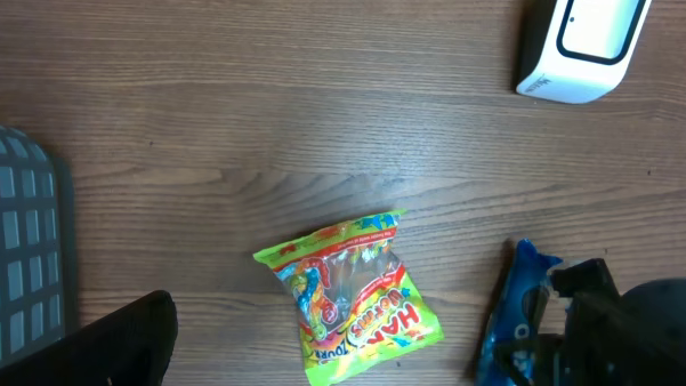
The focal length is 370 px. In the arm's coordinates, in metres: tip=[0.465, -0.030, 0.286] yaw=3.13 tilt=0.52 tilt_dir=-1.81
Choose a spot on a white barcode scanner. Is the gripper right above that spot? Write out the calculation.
White barcode scanner: at (588, 10)
Spot straight below the gripper: (330, 231)
Error right in the picture ~ 0.233 m
Error up in the picture ~ 0.206 m
Picture right, in the arm's axes = (cos(yaw), sin(yaw)) = (cos(3.13), sin(3.13)) = (-1.000, 0.012)
Picture up, in the arm's axes = (-sin(yaw), cos(yaw)) = (-0.012, -1.000)
Move = error right * picture right + error up * picture up = 0.233 * (-1.000, 0.012) + 0.206 * (-0.012, -1.000) = (-0.235, -0.203) m
Goal = tip + move = (0.465, -0.030) + (-0.235, -0.203) = (0.230, -0.233) m
Length of the move = sqrt((-0.235)**2 + (-0.203)**2) = 0.311 m
Lined up (within 0.02 m)? 0.311 >= 0.02, so no
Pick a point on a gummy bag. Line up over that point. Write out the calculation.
Gummy bag: at (368, 322)
Spot straight below the gripper: (330, 231)
Error right in the picture ~ 0.037 m
Error up in the picture ~ -0.087 m
Picture right, in the arm's axes = (cos(yaw), sin(yaw)) = (cos(3.13), sin(3.13)) = (-1.000, 0.012)
Picture up, in the arm's axes = (-sin(yaw), cos(yaw)) = (-0.012, -1.000)
Move = error right * picture right + error up * picture up = 0.037 * (-1.000, 0.012) + (-0.087) * (-0.012, -1.000) = (-0.036, 0.087) m
Goal = tip + move = (0.465, -0.030) + (-0.036, 0.087) = (0.429, 0.057) m
Length of the move = sqrt((-0.036)**2 + 0.087**2) = 0.094 m
Lined up to begin with (within 0.02 m)? 0.094 >= 0.02, so no
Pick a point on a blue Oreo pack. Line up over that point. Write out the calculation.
Blue Oreo pack: at (515, 318)
Spot straight below the gripper: (330, 231)
Error right in the picture ~ 0.186 m
Error up in the picture ~ -0.088 m
Picture right, in the arm's axes = (cos(yaw), sin(yaw)) = (cos(3.13), sin(3.13)) = (-1.000, 0.012)
Picture up, in the arm's axes = (-sin(yaw), cos(yaw)) = (-0.012, -1.000)
Move = error right * picture right + error up * picture up = 0.186 * (-1.000, 0.012) + (-0.088) * (-0.012, -1.000) = (-0.185, 0.090) m
Goal = tip + move = (0.465, -0.030) + (-0.185, 0.090) = (0.280, 0.060) m
Length of the move = sqrt((-0.185)**2 + 0.090**2) = 0.206 m
Lined up to begin with (within 0.02 m)? 0.206 >= 0.02, so no
